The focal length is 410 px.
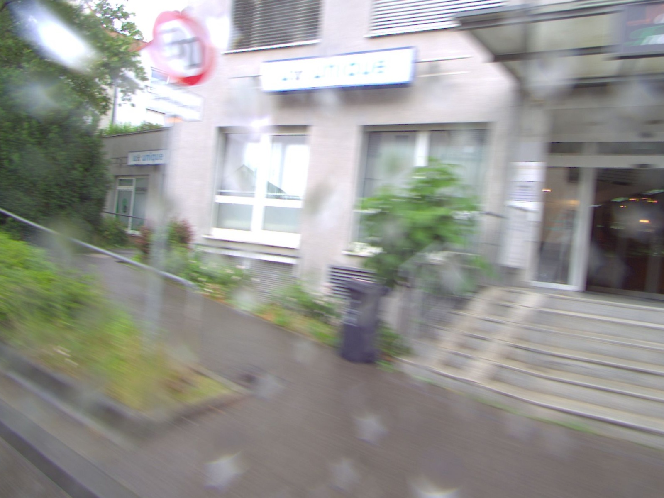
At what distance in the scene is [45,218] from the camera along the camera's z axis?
359 inches

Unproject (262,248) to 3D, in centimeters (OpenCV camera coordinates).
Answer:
(-144, 0, 868)

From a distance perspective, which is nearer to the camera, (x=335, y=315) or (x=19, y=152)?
(x=335, y=315)

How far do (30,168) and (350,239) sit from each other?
6.79 metres

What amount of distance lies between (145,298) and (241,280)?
159 centimetres

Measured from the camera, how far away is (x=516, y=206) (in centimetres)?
646

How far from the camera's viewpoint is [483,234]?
615cm

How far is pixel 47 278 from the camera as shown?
4760mm

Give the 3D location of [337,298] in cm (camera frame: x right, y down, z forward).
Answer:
(9, 74, 635)

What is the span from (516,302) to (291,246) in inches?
179

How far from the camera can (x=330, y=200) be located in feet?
26.2

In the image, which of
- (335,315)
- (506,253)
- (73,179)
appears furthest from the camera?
(73,179)

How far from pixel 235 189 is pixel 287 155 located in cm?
171

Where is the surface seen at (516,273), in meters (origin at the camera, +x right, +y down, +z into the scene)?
(2.95, 0.37, 6.39)

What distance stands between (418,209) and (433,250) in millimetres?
811

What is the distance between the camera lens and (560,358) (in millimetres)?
3997

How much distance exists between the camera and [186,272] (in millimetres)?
7387

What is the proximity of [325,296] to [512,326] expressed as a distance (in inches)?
119

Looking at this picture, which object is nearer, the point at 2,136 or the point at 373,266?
the point at 373,266

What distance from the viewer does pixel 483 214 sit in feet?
22.2

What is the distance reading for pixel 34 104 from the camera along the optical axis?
31.3ft

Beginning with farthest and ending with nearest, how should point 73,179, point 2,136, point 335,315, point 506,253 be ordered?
point 73,179 > point 2,136 > point 335,315 > point 506,253

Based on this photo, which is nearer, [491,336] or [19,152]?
[491,336]
